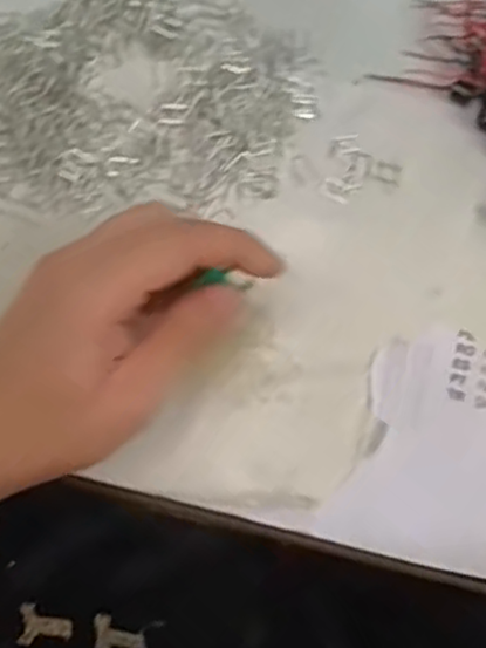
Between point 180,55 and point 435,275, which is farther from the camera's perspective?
point 180,55

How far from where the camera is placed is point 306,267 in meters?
0.367

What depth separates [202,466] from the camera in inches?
13.80

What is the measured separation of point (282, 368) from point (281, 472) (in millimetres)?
46

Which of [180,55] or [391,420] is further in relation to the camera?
[180,55]

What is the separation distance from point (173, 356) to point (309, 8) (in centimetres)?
20.7

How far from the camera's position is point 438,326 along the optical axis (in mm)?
354

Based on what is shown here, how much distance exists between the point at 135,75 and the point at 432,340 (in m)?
0.203

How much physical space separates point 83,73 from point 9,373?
0.177 m

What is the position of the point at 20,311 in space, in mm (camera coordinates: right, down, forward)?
(-84, -6, 307)

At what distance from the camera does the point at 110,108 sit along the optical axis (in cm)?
39.4

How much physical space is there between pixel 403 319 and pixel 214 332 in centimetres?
9.3

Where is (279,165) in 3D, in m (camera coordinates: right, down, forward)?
(0.018, -0.079, 0.379)

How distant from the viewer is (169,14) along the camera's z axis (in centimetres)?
39.8

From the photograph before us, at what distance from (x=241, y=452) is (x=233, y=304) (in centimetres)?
6.9

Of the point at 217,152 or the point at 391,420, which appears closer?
the point at 391,420

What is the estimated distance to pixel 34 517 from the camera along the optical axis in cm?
53.4

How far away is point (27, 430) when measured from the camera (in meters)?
0.297

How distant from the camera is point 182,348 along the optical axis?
1.035 ft

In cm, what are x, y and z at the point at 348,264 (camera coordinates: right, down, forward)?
(5.1, -2.9, 36.6)

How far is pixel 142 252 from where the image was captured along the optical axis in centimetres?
29.7
